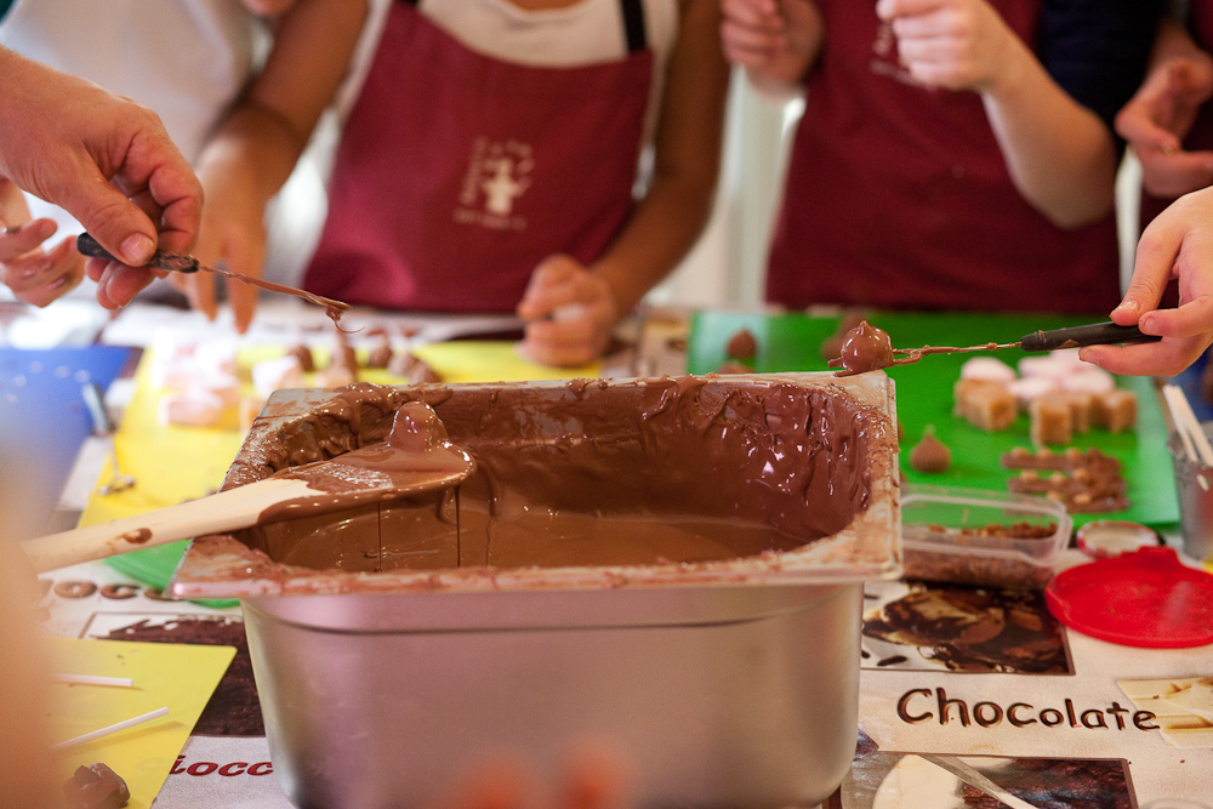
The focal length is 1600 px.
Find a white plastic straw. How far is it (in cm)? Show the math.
Position in the image: (110, 729)
Edge pixels: (51, 748), (168, 710)
Apparent size = √((168 - 51)² + (748 - 710)²) = 123 px
True size ≈ 5.8 cm
Depth = focal length · true size / apparent size = 1600 · 5.8 / 123 = 75.4 cm
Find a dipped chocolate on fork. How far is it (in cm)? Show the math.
Position in the image: (883, 352)
Edge pixels: (830, 362), (1160, 337)
Apparent size = √((1160 - 830)² + (362 - 337)²) = 331 px
True size ≈ 16.3 cm
Depth = focal length · true size / apparent size = 1600 · 16.3 / 331 = 78.8 cm
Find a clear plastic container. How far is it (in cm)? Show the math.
Position in the image: (981, 536)
Edge pixels: (901, 530), (1068, 542)
Apparent size = √((1068 - 901)² + (542 - 530)²) = 167 px
True size ≈ 9.0 cm
Depth = focal length · true size / apparent size = 1600 · 9.0 / 167 = 86.2 cm
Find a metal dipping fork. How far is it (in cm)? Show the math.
Position in the image: (108, 436)
Edge pixels: (90, 382), (119, 490)
Apparent size = √((119 - 90)² + (490 - 382)²) = 112 px
True size ≈ 7.5 cm
Depth = focal length · true size / apparent size = 1600 · 7.5 / 112 = 107.1 cm
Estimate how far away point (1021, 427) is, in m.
1.080
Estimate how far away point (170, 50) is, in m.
1.178
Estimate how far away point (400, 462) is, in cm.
75.0
